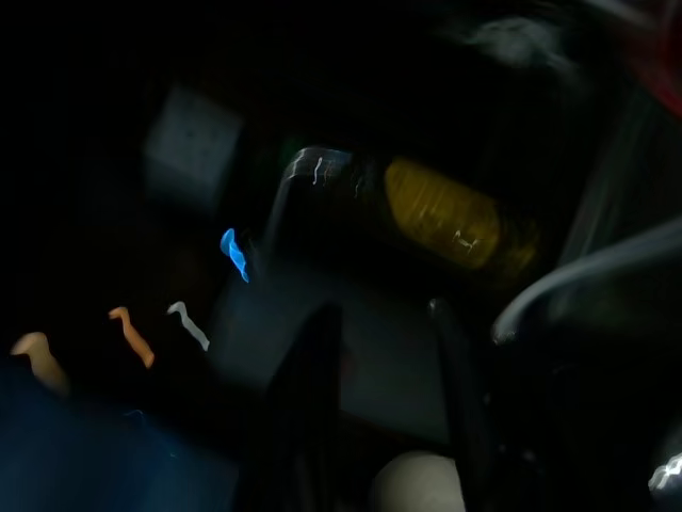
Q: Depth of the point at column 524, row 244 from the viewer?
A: 42.4 cm
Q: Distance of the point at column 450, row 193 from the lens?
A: 42.6 cm
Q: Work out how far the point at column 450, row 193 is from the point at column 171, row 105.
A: 30.1 cm
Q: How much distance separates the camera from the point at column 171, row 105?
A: 44.3 cm
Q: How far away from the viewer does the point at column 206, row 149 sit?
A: 44.1 cm
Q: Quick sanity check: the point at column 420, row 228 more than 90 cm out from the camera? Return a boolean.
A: False
